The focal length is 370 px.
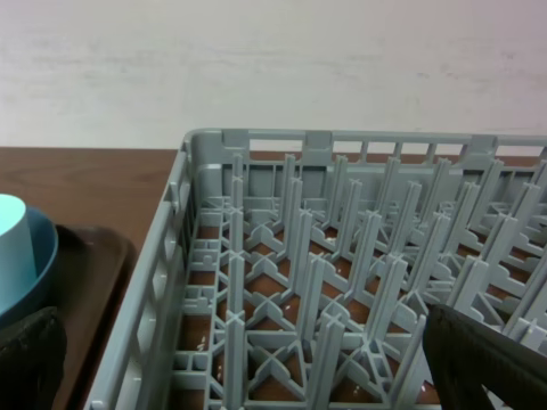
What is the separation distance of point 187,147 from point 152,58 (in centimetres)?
23.8

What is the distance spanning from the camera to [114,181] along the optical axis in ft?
1.636

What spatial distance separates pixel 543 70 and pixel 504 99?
0.196 ft

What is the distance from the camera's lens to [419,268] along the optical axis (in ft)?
1.098

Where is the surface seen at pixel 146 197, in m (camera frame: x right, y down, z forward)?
(-0.166, -0.010, 0.469)

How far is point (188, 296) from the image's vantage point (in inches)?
12.21

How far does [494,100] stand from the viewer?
60.1 cm

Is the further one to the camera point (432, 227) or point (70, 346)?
point (432, 227)

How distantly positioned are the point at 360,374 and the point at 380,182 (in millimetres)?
246

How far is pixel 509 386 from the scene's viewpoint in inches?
2.79

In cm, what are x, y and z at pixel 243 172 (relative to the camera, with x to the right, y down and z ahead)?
(-3.6, -3.8, 42.6)

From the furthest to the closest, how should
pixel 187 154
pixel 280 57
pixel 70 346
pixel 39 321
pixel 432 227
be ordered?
pixel 280 57 > pixel 187 154 > pixel 432 227 > pixel 70 346 > pixel 39 321

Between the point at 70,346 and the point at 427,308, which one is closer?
the point at 70,346

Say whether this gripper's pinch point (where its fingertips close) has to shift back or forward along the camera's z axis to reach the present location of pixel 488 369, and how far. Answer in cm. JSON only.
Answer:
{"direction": "back", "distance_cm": 1.8}

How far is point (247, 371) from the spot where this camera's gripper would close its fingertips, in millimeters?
179

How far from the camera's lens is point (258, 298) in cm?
31.0

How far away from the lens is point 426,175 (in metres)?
0.438

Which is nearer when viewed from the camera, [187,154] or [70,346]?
[70,346]

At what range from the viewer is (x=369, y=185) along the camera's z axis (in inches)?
17.44

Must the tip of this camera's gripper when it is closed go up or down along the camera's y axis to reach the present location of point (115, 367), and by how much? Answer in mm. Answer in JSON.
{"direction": "down", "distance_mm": 37}

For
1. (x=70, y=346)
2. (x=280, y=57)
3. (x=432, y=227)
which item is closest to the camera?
(x=70, y=346)

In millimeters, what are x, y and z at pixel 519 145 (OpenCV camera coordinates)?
(277, -68, 446)

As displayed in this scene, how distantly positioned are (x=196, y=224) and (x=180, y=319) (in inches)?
4.89

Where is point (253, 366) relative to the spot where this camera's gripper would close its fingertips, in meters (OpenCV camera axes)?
(-0.004, 0.077, 0.162)

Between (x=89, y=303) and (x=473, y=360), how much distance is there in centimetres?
30.6

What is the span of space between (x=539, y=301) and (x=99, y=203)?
0.447 metres

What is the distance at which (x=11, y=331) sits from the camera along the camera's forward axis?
7.2 cm
